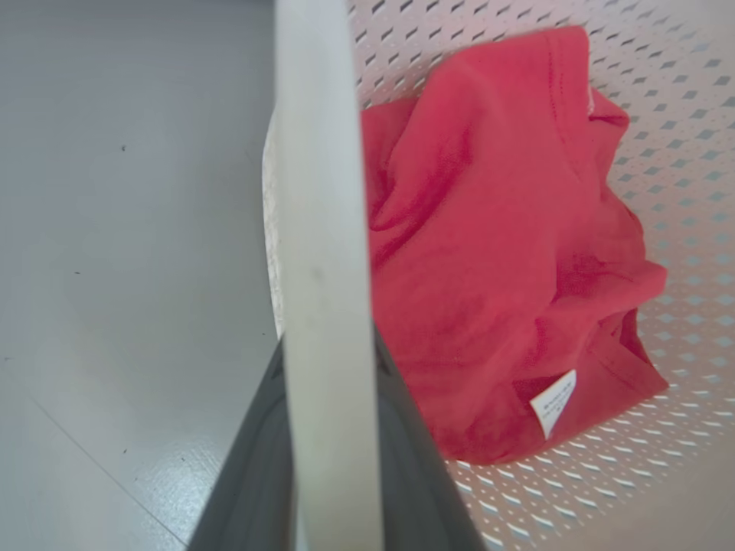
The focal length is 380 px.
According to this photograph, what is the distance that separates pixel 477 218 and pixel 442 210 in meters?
0.01

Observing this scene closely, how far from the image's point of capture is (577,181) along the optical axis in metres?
0.17

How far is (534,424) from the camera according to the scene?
0.18 meters

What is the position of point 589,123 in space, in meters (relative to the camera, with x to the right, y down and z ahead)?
(0.100, -0.069, 0.172)

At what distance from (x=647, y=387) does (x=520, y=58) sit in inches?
7.03

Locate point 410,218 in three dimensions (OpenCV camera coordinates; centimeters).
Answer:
(1.8, -2.4, 15.9)

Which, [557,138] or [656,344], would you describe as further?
[656,344]

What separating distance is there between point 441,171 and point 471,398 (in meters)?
0.10

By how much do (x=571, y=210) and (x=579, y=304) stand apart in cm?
4.1

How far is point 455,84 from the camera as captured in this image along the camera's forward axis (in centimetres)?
15.0

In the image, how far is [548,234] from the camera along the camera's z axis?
15.5 centimetres

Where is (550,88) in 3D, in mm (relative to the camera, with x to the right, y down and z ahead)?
(76, -79, 158)

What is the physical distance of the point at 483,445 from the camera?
6.93 inches

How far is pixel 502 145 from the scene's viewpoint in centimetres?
15.1

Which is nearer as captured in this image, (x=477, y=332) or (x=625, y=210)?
(x=477, y=332)

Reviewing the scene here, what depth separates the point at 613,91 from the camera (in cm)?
19.1

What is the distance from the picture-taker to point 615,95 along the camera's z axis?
19.1 centimetres

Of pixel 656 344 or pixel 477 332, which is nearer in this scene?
pixel 477 332

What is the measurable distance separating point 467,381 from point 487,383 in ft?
0.04

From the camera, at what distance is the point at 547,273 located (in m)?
0.15

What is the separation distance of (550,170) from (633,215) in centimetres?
9.3
